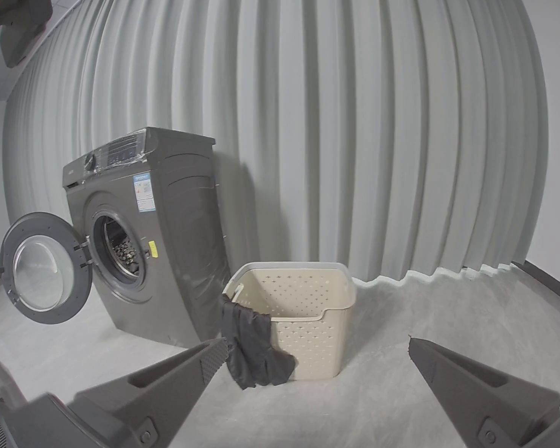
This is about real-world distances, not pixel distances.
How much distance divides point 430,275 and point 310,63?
1412 mm

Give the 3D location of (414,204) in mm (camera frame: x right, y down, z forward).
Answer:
(714, -116, 897)

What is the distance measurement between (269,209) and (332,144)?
467mm

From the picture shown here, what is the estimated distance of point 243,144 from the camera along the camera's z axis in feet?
3.32

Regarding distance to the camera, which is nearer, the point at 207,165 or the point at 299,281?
the point at 299,281

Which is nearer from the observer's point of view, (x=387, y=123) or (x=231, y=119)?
(x=387, y=123)

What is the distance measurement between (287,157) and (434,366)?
1022 mm

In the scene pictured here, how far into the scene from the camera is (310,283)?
0.71 metres

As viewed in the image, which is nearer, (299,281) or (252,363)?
(252,363)

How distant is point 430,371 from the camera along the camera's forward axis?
0.199ft

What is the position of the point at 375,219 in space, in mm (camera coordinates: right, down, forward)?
(502, -29, 964)

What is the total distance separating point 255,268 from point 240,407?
49.6 centimetres

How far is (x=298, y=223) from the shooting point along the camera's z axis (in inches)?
41.69

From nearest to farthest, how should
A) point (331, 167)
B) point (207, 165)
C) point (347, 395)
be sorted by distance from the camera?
point (347, 395)
point (207, 165)
point (331, 167)

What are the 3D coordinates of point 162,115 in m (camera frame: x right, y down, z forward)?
(-0.698, -0.633, 1.008)

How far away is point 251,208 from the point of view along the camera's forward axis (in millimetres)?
1069

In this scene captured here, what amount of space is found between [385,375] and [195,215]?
0.92 meters

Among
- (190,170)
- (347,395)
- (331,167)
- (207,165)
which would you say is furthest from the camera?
(331,167)

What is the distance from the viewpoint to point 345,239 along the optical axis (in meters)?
1.04

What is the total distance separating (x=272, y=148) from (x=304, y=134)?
7.26 inches

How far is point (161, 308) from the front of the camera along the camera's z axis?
0.68 metres

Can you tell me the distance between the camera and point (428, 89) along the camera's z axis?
732 mm

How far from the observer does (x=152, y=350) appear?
0.72 m
